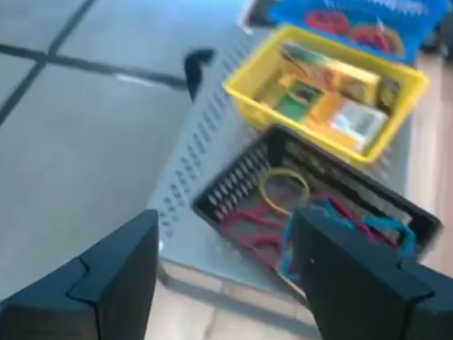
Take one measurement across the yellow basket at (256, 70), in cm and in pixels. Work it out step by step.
True span ≈ 15.6 cm
Edge pixels: (244, 64), (402, 123)
Apparent span = √((402 − 244)² + (123 − 64)²) = 169 px
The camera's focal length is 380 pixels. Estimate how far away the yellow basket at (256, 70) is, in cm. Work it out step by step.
Depth = focal length × true span / apparent span = 380 × 15.6 / 169 = 35.1 cm
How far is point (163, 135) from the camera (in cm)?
168.3
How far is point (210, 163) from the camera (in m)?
0.39
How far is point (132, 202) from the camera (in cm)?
152.5
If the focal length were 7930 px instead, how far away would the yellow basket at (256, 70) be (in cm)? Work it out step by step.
Depth = focal length × true span / apparent span = 7930 × 15.6 / 169 = 732.0 cm
